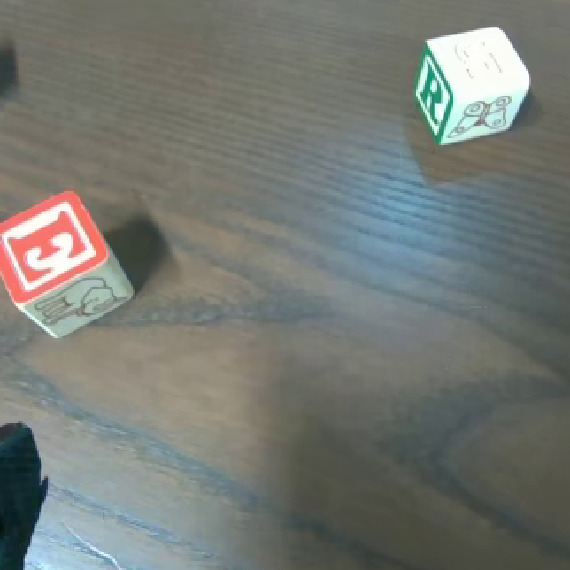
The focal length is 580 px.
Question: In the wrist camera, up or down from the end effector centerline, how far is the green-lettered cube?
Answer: up by 42 mm

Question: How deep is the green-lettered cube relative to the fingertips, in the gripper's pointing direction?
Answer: 141 mm

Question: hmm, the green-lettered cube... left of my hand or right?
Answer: right

